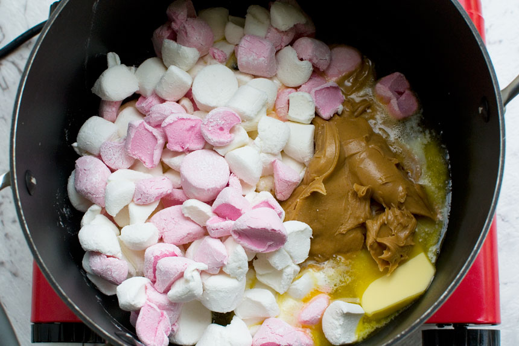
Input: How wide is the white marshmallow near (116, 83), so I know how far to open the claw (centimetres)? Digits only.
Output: 2.6
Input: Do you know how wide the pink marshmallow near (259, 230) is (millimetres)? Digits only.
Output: 28
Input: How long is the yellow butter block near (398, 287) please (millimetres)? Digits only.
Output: 45
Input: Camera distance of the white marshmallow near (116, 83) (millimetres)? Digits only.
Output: 415
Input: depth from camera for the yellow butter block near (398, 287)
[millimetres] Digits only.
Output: 410
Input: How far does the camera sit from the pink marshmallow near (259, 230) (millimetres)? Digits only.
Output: 380
